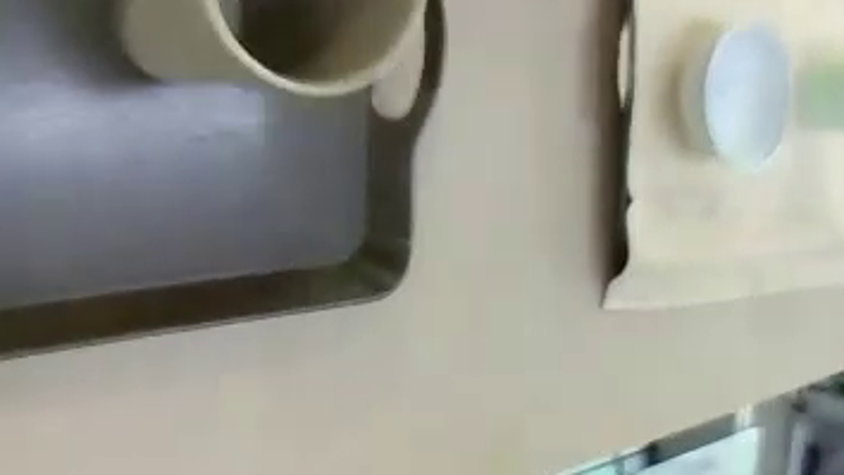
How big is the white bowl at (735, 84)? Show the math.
Real size ≈ 10.9 cm
Edge pixels: (736, 27), (736, 168)
Size in the image = 168 − 27 = 141 px
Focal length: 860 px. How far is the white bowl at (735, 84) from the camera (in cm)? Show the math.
Distance = focal length × real size / size in the image = 860 × 10.9 / 141 = 66.5 cm
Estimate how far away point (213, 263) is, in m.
0.43
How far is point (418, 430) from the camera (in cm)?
55.3
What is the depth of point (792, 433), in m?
2.61
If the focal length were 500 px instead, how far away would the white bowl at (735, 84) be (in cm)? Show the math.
Distance = focal length × real size / size in the image = 500 × 10.9 / 141 = 38.7 cm
